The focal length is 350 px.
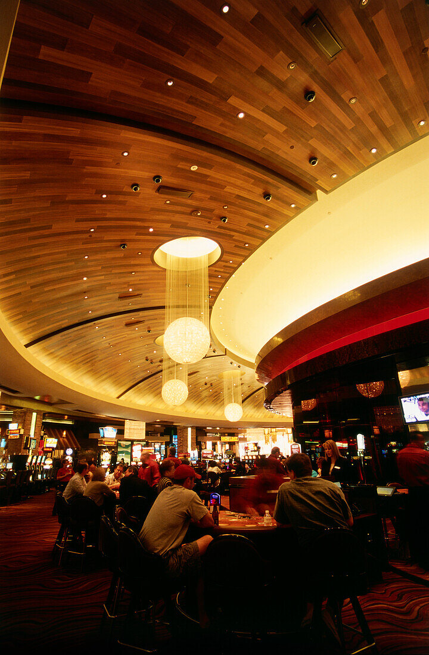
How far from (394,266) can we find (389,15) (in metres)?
3.79

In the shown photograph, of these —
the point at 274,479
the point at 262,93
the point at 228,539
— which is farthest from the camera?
the point at 274,479

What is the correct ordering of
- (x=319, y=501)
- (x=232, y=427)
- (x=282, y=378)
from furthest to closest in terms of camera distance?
(x=232, y=427) > (x=282, y=378) > (x=319, y=501)

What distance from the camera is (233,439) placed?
25375 mm

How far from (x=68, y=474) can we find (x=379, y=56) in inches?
427

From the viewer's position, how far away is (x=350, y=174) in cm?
498

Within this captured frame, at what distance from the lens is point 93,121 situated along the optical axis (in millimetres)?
4055

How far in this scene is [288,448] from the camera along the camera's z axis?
78.4 feet

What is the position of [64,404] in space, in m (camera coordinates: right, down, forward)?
(-7.06, 3.63, 16.36)

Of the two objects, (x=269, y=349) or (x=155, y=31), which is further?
(x=269, y=349)

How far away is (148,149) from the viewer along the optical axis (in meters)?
4.55

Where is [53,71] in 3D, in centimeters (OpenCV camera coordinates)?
(-163, -259, 352)

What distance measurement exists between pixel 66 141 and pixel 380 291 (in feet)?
16.3

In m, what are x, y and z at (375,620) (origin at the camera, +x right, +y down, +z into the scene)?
(1.35, 2.46, 2.91)

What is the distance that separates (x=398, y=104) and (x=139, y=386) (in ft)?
50.8

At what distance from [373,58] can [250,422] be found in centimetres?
2556

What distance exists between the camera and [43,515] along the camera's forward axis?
9.11 meters

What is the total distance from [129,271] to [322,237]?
4.23 metres

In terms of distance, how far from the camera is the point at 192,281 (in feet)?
27.9

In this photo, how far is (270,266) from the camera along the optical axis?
7.86m

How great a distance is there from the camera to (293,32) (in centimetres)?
332

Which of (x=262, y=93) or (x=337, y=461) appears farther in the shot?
(x=337, y=461)

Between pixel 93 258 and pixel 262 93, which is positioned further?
pixel 93 258
